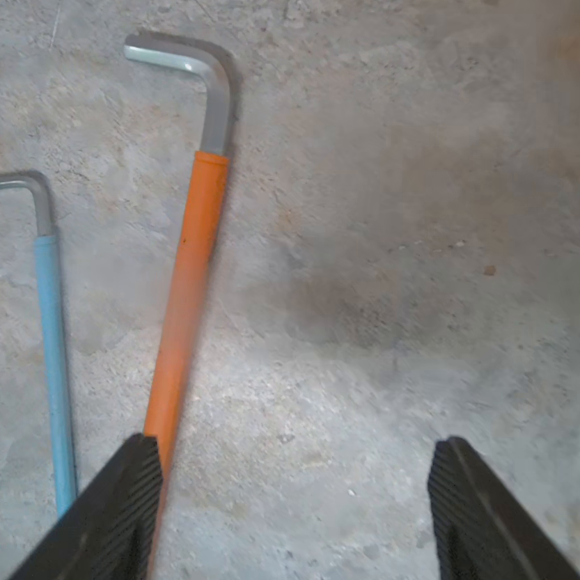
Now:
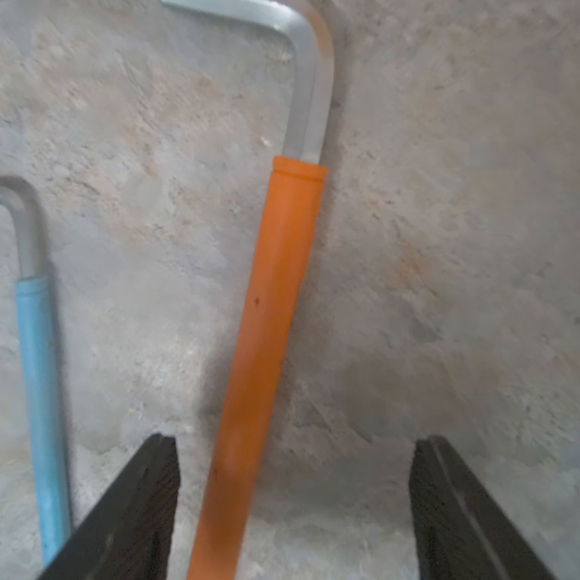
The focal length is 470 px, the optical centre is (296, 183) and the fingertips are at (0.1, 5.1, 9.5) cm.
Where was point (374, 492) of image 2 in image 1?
[266, 371]
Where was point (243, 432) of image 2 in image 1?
[179, 330]
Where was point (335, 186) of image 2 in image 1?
[237, 170]
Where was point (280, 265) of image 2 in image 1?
[200, 219]
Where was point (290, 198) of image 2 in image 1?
[205, 176]
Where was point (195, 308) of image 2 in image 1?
[150, 252]
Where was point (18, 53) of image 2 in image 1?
[38, 92]
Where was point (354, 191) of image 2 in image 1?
[248, 173]
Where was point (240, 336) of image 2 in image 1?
[176, 267]
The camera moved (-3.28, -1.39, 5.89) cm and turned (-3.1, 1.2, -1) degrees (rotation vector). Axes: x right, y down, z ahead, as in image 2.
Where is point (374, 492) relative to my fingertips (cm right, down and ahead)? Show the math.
Same point in image 1: (266, 371)
Lens distortion: small
Without the rotation = (266, 371) rotated by (3.1, -1.2, 1) degrees = (254, 342)
Shift in y = 342 - 492 = -150 px
Pixels from centre = 342 - 183 = 159 px
Depth = (focal length * move down - pixels from centre * move ahead) / shift = (470 * (-1.39) - 159 * 5.89) / (-150) = (-653.3 - 936.51) / (-150) = -1589.81 / (-150) = 10.6 cm
Right of the camera ≈ 1.8 cm
Down from the camera ≈ 6.5 cm
Offset = (right, down, depth) - fingertips = (1.8, 6.5, 10.6) - (0.1, 5.1, 9.5) = (1.7, 1.4, 1.1) cm
Between the fingers? maybe
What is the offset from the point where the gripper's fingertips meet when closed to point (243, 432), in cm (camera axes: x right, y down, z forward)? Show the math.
Same point in image 1: (179, 330)
Lens distortion: small
Without the rotation = (179, 330) rotated by (3.1, -1.2, 1) degrees = (168, 301)
Shift in y = 301 - 432 = -131 px
Pixels from centre = 301 - 183 = 118 px
Depth = (focal length * move down - pixels from centre * move ahead) / shift = (470 * (-1.39) - 118 * 5.89) / (-131) = (-653.3 - 695.02) / (-131) = -1348.32 / (-131) = 10.3 cm
Right of the camera ≈ -1.2 cm
Down from the camera ≈ 5.1 cm
Offset = (right, down, depth) - fingertips = (-1.2, 5.1, 10.3) - (0.1, 5.1, 9.5) = (-1.3, 0.0, 0.8) cm
Between the fingers? maybe
